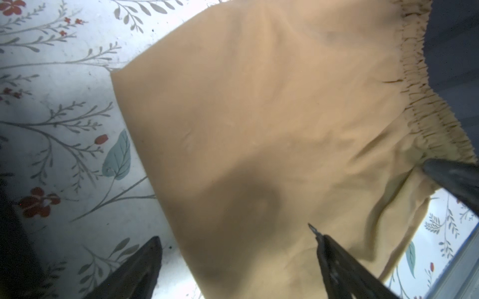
distance from fingertips to the tan cloth near (287, 116)? (in centimeters) A rough figure will do. Answer in JSON.
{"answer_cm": 9}
